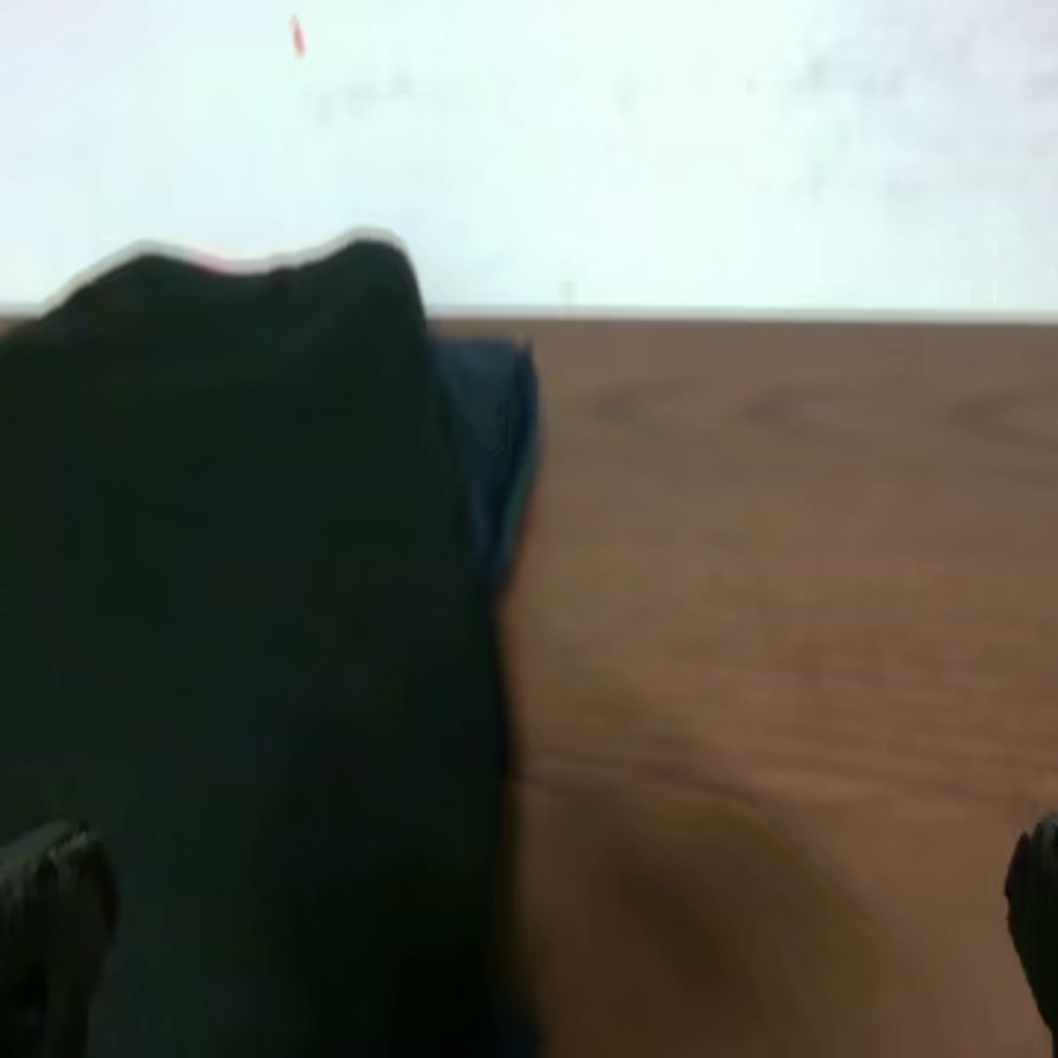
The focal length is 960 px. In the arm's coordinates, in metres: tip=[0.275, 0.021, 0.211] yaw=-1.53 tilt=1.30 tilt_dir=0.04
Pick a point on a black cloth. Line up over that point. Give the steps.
Black cloth: at (104, 612)
Going straight down, the gripper lands: below the picture
Error right in the picture ≈ -0.155 m
Error up in the picture ≈ 0.170 m
Picture right, in the arm's axes = (cos(yaw), sin(yaw)) = (cos(-1.53), sin(-1.53)) = (0.041, -0.999)
Picture up, in the arm's axes = (-sin(yaw), cos(yaw)) = (0.999, 0.041)
Move = error right × picture right + error up × picture up = -0.155 × (0.041, -0.999) + 0.170 × (0.999, 0.041) = (0.163, 0.162) m
New position = tip + move = (0.275, 0.021) + (0.163, 0.162) = (0.438, 0.183) m
Distance to move = √(0.163² + 0.162²) = 0.230 m
Lined up to begin with (within 0.02 m)? 0.230 ≥ 0.02, so no
